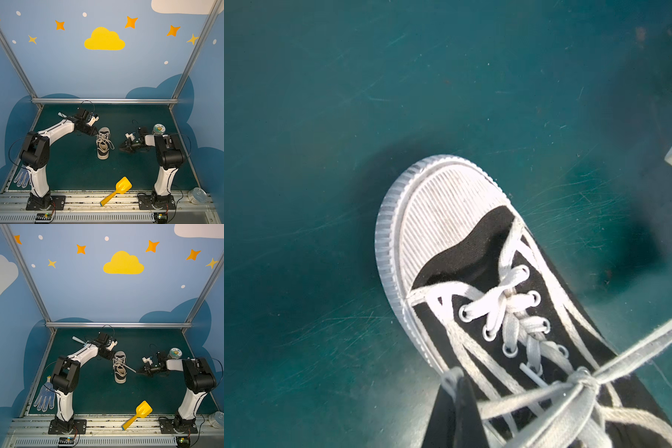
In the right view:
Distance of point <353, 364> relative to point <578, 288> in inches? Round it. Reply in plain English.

In the real scene, point <578, 288> and point <353, 364> are separated by 7 in, point to point.

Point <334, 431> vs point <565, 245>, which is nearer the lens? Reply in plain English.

Between point <334, 431> and point <565, 245>, the one more in the foreground is point <334, 431>.

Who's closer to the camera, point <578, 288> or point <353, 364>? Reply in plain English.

In the comparison between point <578, 288> and point <353, 364>, the closer to the camera is point <353, 364>.

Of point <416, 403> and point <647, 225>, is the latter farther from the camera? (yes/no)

yes

